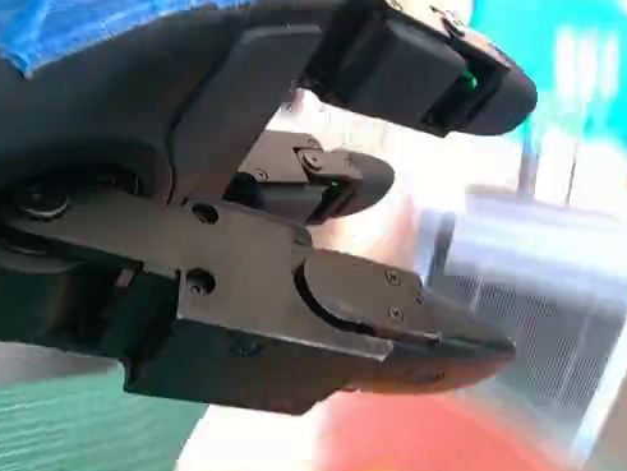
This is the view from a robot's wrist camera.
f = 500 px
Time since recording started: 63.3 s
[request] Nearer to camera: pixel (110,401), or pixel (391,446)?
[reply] pixel (391,446)
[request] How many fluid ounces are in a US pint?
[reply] There are 16 US fluid ounces in a US pint.
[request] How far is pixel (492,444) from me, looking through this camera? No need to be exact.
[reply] 30 cm
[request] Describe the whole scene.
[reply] A dark robotic gripper with jointed fingers fills much of the view, with a bit of blue material at the upper left. Behind it is a bright, blurry background with red, white, grey and teal areas, and a green surface shows at the lower left.
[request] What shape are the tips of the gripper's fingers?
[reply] The fingertips are rounded and taper toward the end.
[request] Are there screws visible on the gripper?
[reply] Yes, several screws can be seen on its metal plates.
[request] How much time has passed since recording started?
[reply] 63.3 seconds
